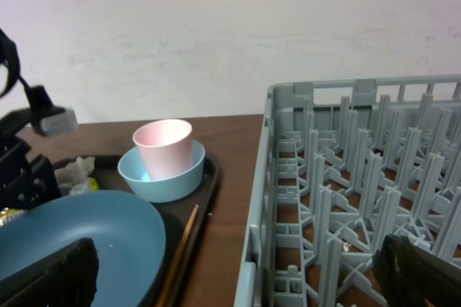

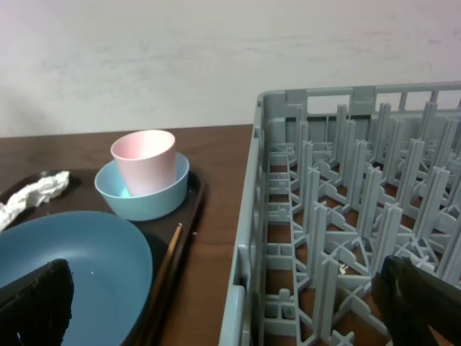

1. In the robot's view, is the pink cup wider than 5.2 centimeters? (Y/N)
Y.
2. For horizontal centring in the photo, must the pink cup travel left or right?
Right.
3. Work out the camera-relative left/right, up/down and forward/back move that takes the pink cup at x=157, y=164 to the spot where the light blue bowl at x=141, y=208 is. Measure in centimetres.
Left: 2.0 centimeters; down: 5.0 centimeters; forward: 1.2 centimeters.
